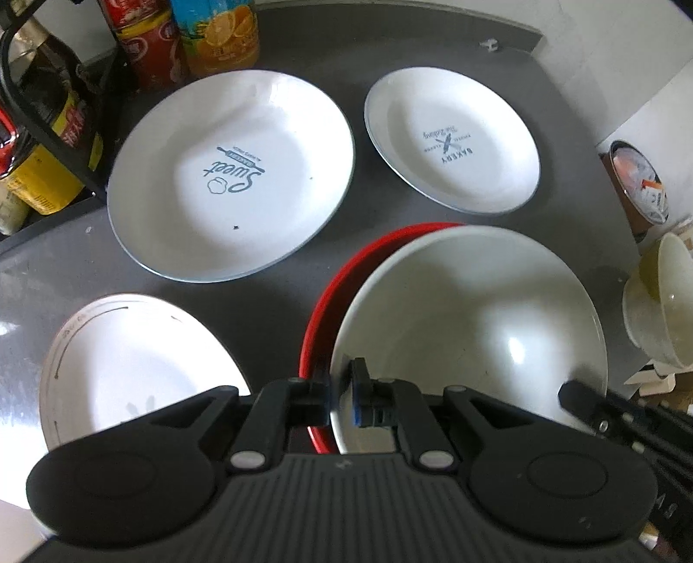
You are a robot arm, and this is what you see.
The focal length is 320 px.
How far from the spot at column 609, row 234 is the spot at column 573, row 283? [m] ~0.250 m
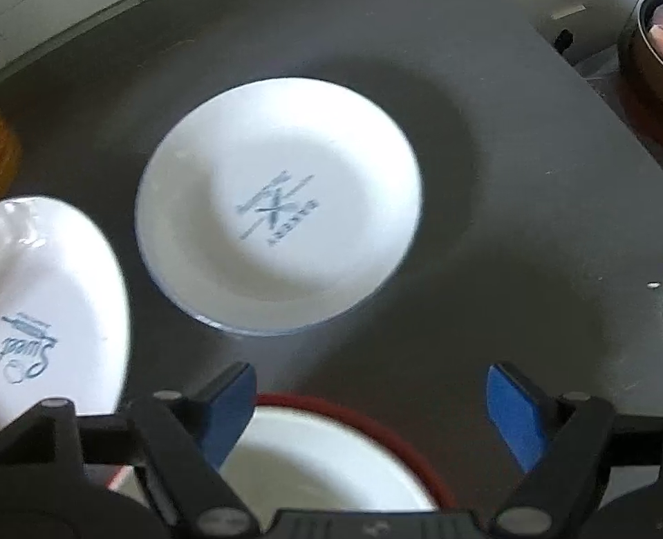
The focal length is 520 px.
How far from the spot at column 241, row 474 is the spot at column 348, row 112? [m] ~0.226 m
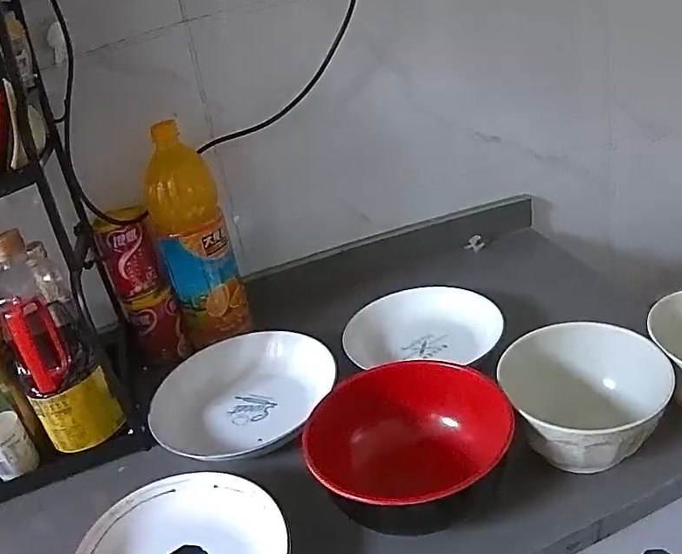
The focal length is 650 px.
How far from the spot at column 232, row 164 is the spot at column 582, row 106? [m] ~0.503 m
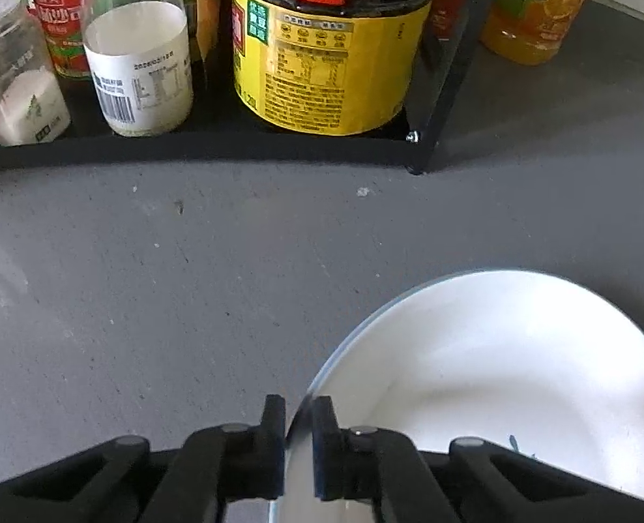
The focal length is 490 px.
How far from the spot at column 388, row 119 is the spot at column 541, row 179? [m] ~0.118 m
